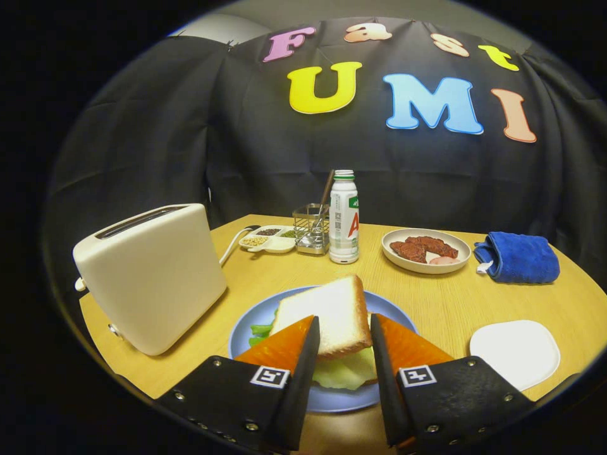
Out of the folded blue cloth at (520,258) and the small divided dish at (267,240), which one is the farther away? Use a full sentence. Ranking the folded blue cloth at (520,258) and the small divided dish at (267,240) by depth, the farther comes out as the small divided dish.
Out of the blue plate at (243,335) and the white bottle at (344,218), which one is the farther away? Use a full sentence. Ranking the blue plate at (243,335) and the white bottle at (344,218) by depth, the farther comes out as the white bottle.
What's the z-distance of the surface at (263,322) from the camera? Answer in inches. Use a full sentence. Measured from the camera, the surface at (263,322) is 9.1 inches away.
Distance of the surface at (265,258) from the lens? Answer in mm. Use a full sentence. The surface at (265,258) appears at a camera distance of 457 millimeters.
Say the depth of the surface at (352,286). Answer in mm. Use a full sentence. The surface at (352,286) has a depth from the camera of 162 millimeters.
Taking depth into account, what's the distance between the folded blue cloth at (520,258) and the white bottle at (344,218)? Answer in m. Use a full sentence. The distance from the folded blue cloth at (520,258) to the white bottle at (344,218) is 0.369 meters.
